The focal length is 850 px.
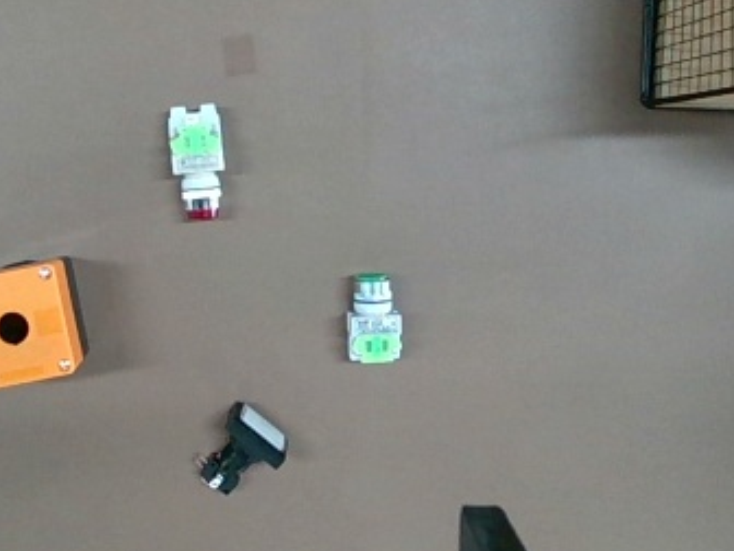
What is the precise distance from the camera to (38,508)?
2.081 feet

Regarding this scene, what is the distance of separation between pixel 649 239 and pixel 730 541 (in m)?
0.254

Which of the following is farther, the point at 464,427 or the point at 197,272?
the point at 464,427

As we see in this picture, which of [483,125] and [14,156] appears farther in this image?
[483,125]

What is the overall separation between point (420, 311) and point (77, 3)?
34.7cm

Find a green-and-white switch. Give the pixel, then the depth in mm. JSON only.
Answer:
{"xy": [372, 322], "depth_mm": 636}

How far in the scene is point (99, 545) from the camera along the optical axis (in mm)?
646

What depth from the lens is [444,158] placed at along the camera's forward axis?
2.140ft

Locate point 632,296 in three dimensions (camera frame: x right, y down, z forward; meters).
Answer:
(0.204, 0.014, 0.691)

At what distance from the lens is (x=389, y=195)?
2.128 feet

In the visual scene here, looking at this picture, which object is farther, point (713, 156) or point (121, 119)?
point (713, 156)

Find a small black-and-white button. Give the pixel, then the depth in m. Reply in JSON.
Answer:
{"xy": [247, 442], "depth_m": 0.622}

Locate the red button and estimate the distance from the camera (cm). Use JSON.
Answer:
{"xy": [195, 158], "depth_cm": 60.0}

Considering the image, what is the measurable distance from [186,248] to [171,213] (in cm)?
2.9

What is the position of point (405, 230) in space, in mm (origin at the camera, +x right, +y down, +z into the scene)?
(27, -35, 654)

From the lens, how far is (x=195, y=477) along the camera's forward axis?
652 mm

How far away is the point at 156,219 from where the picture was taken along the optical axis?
2.038 ft

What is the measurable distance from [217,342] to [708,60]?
40.5 cm

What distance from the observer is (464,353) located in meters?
0.674

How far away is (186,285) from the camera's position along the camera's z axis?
2.071 ft
